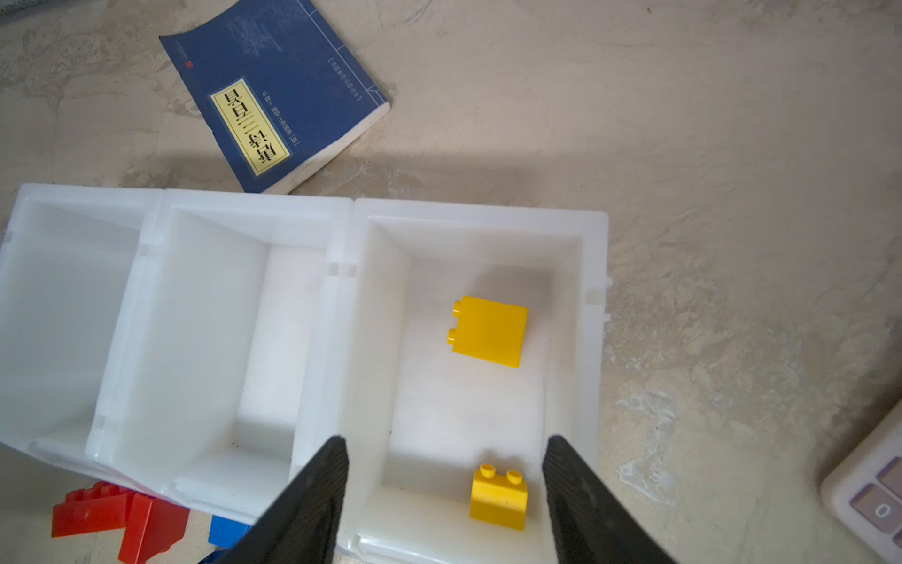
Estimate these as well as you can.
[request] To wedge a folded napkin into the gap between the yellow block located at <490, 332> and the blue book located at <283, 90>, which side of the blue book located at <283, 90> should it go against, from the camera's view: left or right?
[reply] Right.
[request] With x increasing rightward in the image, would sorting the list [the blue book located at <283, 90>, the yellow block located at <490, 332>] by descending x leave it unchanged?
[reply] No.
